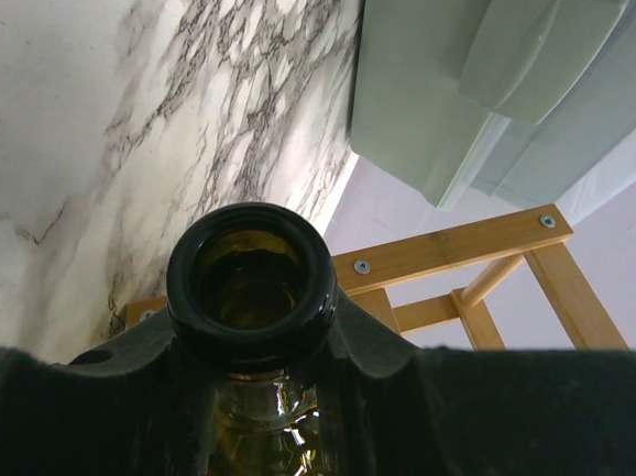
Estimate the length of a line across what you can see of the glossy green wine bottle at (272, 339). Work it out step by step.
Real size ≈ 2.8 cm
Edge pixels: (182, 339), (324, 339)
Apparent size = 324 - 182 = 142 px
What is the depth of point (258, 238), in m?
0.108
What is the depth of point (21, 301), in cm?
14.2
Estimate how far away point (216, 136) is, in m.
0.205
